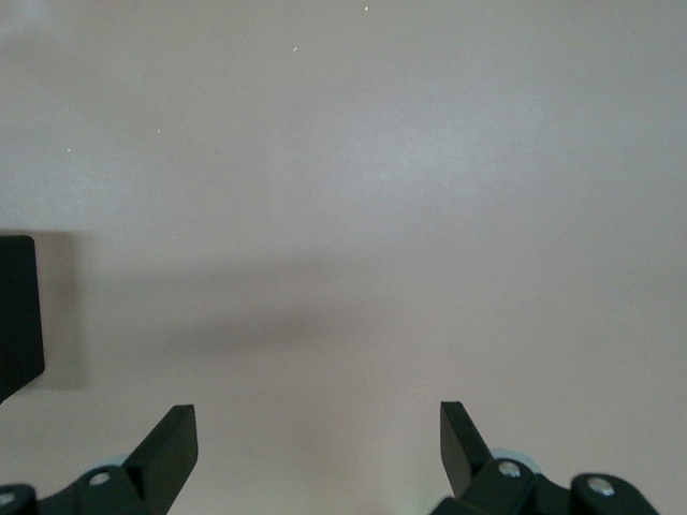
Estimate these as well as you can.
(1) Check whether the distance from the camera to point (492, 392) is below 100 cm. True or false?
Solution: True
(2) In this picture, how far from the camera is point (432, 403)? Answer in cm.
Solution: 65.4 cm
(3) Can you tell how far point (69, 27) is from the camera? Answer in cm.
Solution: 58.4 cm
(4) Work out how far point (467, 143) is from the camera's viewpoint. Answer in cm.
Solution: 59.3 cm
